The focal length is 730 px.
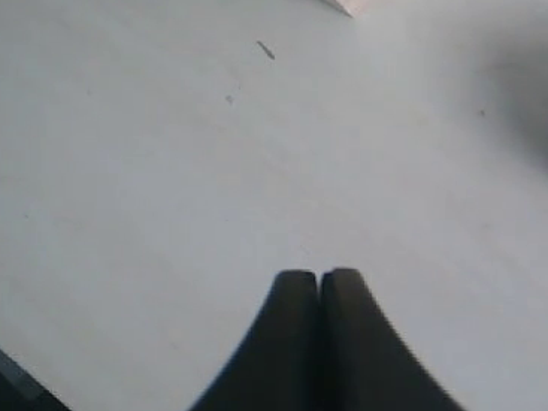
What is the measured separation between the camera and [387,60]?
361 mm

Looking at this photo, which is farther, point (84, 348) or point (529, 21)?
point (84, 348)

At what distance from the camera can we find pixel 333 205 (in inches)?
14.56

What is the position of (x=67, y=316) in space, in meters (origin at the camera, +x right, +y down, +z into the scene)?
(-0.113, 0.060, 0.423)

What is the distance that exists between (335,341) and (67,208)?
354 mm

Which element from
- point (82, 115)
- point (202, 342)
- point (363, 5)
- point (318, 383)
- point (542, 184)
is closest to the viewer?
point (318, 383)

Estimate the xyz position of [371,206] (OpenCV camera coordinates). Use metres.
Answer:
(0.048, 0.001, 0.363)

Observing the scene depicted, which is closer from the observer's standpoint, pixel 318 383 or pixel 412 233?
pixel 318 383

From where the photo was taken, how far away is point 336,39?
14.61 inches

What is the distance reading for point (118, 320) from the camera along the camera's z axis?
1.352ft

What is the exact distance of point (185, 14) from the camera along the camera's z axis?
0.403 metres

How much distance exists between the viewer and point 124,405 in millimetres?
409

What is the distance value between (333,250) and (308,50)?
0.104 metres

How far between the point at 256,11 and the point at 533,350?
21.7 centimetres

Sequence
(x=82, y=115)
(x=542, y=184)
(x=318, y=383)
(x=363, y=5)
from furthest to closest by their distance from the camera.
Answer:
(x=82, y=115)
(x=363, y=5)
(x=542, y=184)
(x=318, y=383)

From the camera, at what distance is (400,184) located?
35.8cm

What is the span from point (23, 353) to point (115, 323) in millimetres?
61

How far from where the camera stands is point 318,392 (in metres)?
0.102

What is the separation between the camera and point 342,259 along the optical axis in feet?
1.207

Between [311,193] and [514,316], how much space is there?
11.2cm

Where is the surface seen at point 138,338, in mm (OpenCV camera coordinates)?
(-72, 70, 407)

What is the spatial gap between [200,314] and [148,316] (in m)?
0.031
